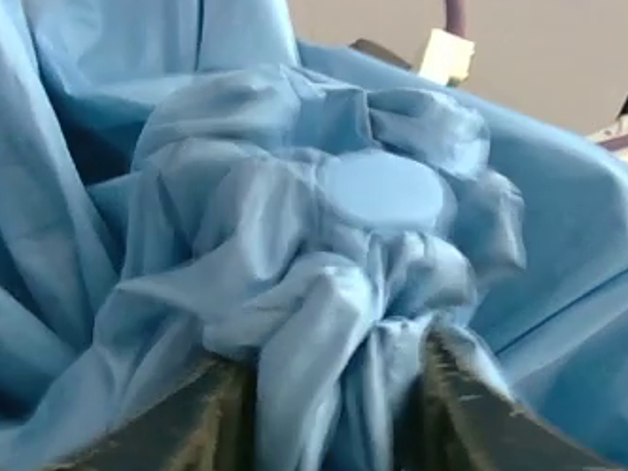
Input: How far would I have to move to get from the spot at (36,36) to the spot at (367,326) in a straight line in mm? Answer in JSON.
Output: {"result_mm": 106}
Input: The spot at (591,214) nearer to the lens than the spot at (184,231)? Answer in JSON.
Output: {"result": false}
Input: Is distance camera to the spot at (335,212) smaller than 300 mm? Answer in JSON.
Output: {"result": true}
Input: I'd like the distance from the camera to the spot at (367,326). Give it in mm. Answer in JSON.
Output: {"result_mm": 119}
